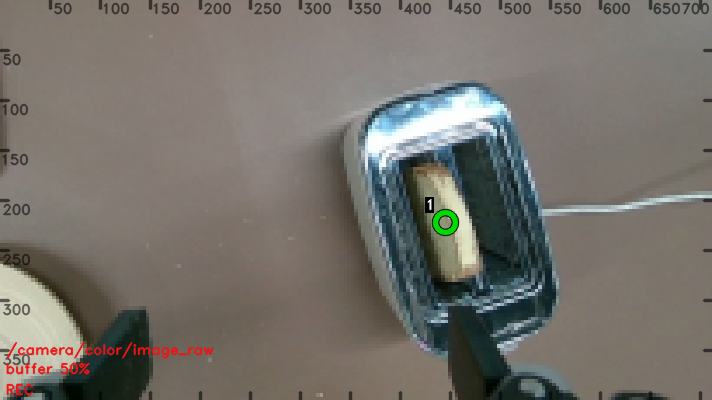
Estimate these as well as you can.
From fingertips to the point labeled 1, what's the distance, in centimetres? 28.5 centimeters
